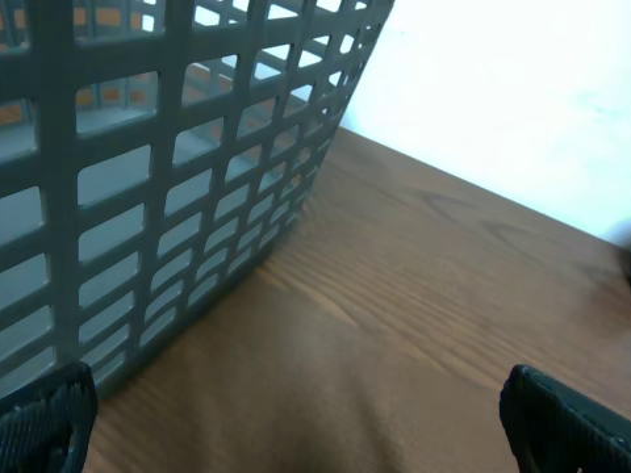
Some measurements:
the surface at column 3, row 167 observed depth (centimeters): 8.8
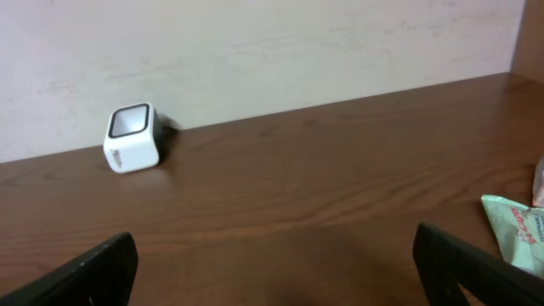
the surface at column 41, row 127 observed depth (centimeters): 59.4
